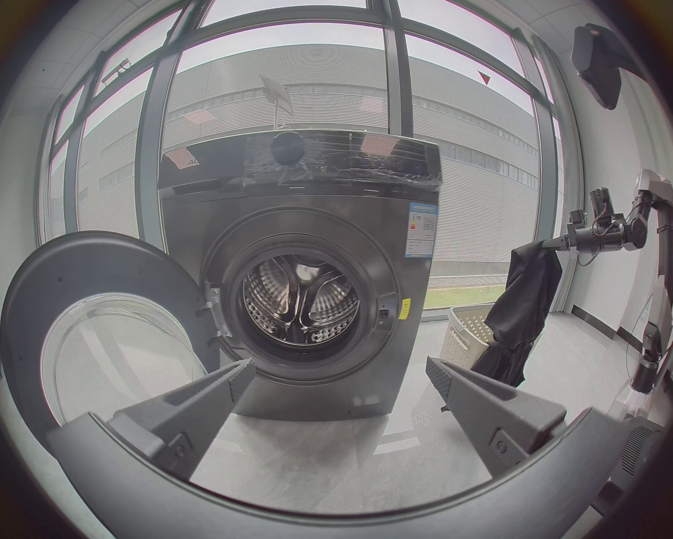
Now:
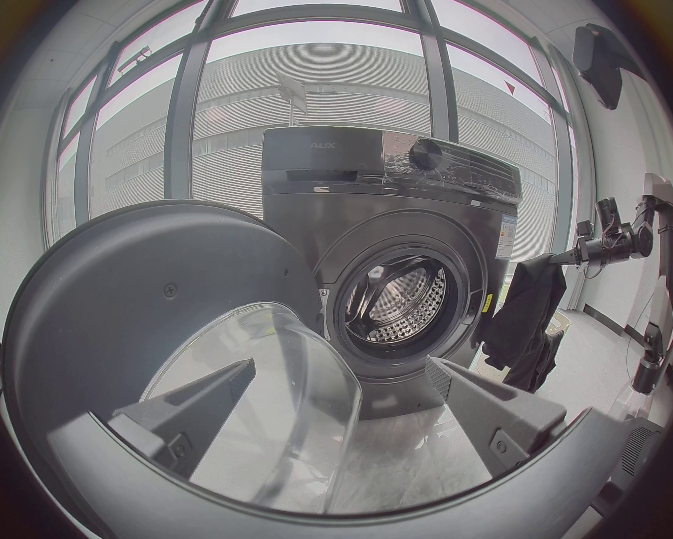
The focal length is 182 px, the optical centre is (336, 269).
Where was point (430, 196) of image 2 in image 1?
[300, 191]
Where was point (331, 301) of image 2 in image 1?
[221, 300]
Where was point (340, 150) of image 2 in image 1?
[210, 162]
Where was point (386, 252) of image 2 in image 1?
[263, 251]
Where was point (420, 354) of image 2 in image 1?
[329, 359]
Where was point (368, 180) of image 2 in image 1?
[233, 185]
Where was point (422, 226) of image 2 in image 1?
[296, 223]
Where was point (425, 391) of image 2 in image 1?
[350, 399]
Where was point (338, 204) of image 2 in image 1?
[212, 211]
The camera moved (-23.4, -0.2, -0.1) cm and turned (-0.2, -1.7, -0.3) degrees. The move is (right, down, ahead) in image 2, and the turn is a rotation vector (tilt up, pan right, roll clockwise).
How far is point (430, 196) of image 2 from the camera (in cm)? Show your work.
Match in image 1: (300, 191)
Lens distortion: too large to triangulate
Depth by eye ≈ 30.7 cm
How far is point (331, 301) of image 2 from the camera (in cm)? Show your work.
Match in image 1: (221, 300)
Lens distortion: too large to triangulate
Depth by eye ≈ 37.9 cm
